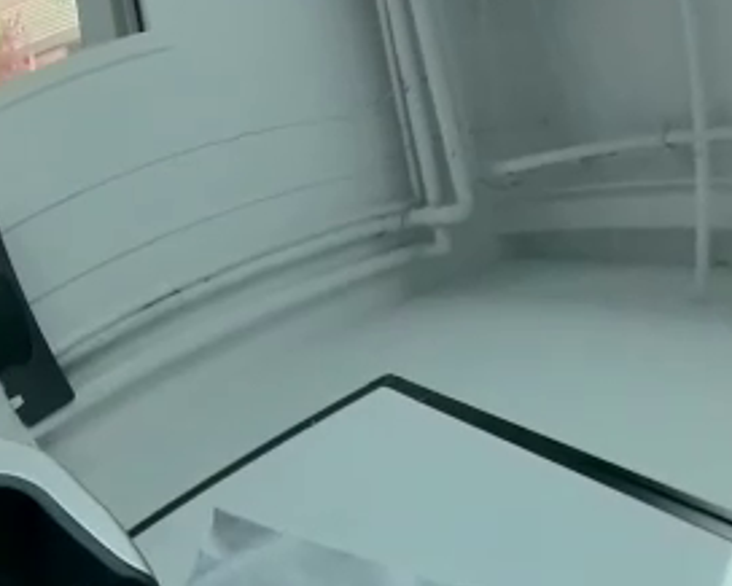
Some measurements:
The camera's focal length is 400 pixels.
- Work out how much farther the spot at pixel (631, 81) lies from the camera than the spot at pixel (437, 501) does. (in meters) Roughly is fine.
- around 1.6 m
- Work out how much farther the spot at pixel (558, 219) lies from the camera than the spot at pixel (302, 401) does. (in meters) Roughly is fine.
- around 0.7 m
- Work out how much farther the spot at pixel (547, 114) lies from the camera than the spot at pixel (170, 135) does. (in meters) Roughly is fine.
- around 0.5 m
